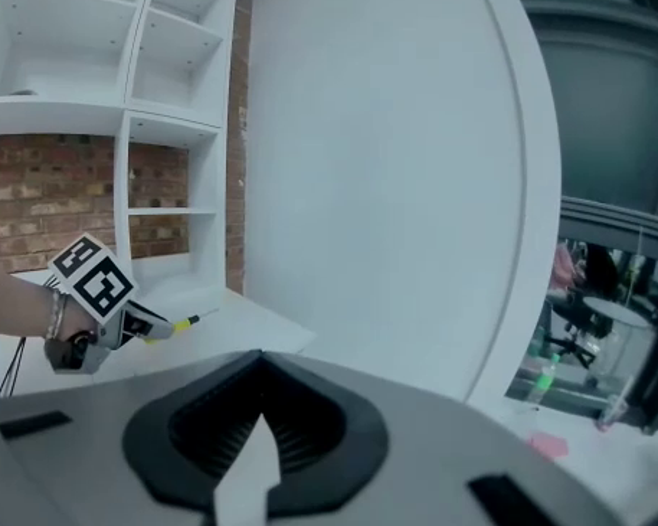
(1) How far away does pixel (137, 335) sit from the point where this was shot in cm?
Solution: 20.9 cm
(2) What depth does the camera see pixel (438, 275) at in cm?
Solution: 58.4 cm
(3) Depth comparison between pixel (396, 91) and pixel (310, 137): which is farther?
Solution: Pixel (310, 137)
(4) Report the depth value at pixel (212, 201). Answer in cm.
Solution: 57.5 cm
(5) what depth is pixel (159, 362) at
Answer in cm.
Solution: 27.8 cm
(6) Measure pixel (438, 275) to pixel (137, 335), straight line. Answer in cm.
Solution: 66.0 cm
